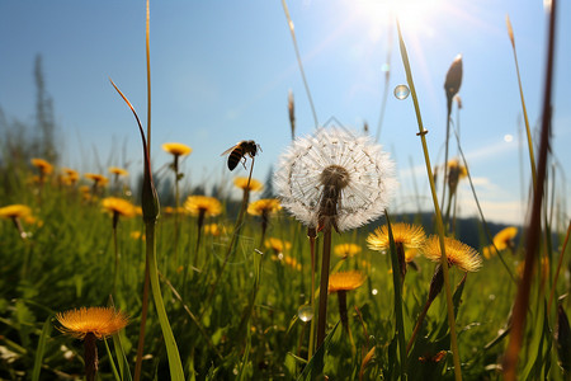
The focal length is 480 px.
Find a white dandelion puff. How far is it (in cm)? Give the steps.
Location: (335, 179)
Edge pixels: (274, 177), (396, 182)
Apparent span = √((396 - 274)² + (182 - 177)²) = 122 px
Actual span ≈ 4.8 cm
Distance = focal length · actual span / apparent span = 480 · 4.8 / 122 = 18.9 cm
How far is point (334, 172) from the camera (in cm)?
17.8
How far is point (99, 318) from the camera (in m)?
0.14
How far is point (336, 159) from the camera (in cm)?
18.9
